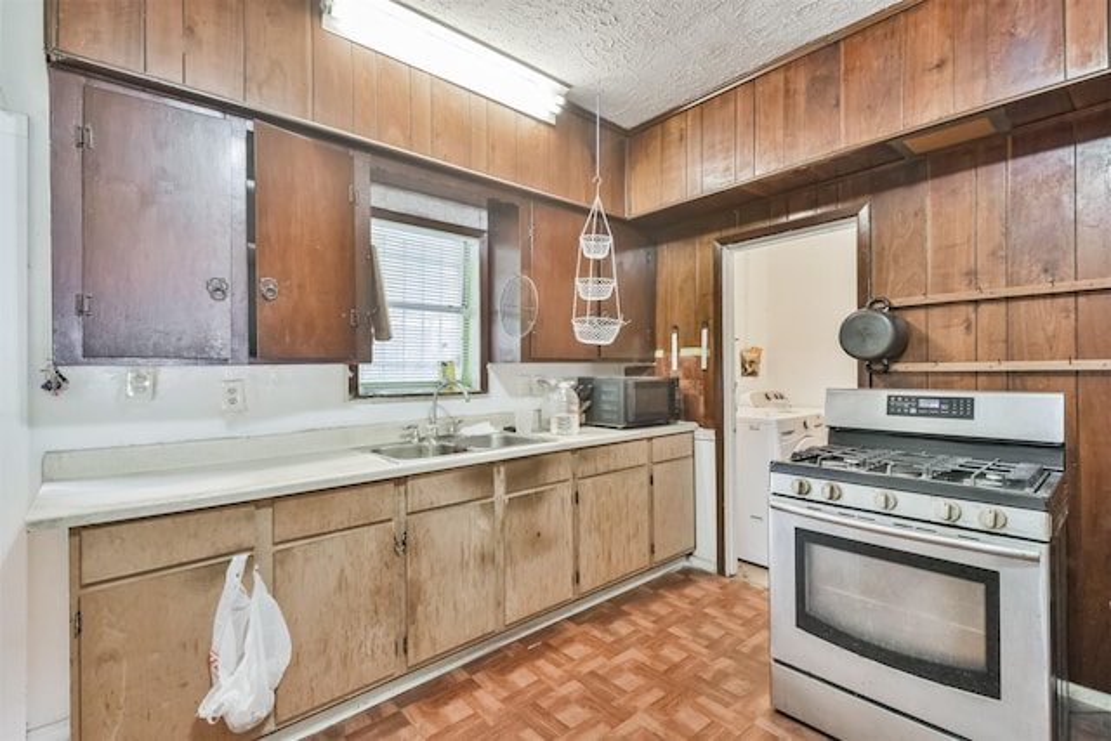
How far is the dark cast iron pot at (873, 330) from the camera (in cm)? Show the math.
Edge pixels: (838, 331), (909, 331)
Physical size: about 32.4 cm
Size in the image = 909 - 838 = 71 px
Focal length: about 500 px
Distance from the camera = focal length * physical size / size in the image = 500 * 32.4 / 71 = 228.2 cm
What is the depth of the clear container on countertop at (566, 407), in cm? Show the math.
Edge pixels: (564, 380), (565, 435)
Physical size: about 32.1 cm
Size in the image = sqrt((565 - 564)^2 + (435 - 380)^2) = 55 px
Distance from the camera = focal length * physical size / size in the image = 500 * 32.1 / 55 = 291.8 cm
